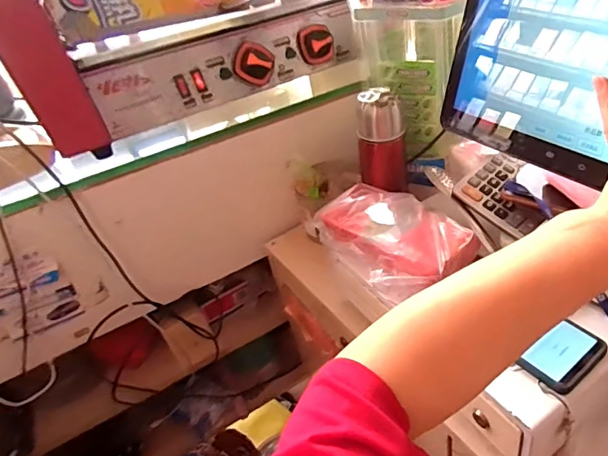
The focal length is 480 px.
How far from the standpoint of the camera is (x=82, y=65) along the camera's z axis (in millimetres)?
653

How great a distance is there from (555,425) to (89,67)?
26.24 inches

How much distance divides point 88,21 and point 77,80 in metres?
0.072

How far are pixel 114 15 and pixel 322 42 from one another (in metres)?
0.281

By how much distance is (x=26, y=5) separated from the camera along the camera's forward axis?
1.970 ft

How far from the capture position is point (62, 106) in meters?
0.663

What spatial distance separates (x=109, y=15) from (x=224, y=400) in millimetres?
753

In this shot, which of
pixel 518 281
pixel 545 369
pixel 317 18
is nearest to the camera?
pixel 518 281

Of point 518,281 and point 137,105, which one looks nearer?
point 518,281

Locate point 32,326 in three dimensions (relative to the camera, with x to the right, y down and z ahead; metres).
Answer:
(-0.363, 0.137, 0.736)

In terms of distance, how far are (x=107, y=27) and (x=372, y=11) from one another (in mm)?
323

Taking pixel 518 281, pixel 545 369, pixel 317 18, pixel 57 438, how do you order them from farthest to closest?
pixel 57 438 > pixel 317 18 > pixel 545 369 > pixel 518 281

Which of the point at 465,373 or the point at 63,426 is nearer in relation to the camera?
the point at 465,373

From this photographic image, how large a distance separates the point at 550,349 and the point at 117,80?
62.1cm

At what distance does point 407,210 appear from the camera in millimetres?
545

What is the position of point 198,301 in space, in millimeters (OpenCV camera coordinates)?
(-188, 139, 944)

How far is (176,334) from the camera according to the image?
0.897m

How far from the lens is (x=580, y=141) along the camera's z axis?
1.309ft

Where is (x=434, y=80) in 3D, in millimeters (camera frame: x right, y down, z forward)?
(171, -191, 604)

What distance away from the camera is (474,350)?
0.298 m

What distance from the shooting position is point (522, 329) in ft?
0.977

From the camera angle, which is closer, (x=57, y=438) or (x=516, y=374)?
(x=516, y=374)

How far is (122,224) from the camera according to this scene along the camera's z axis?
0.721 metres
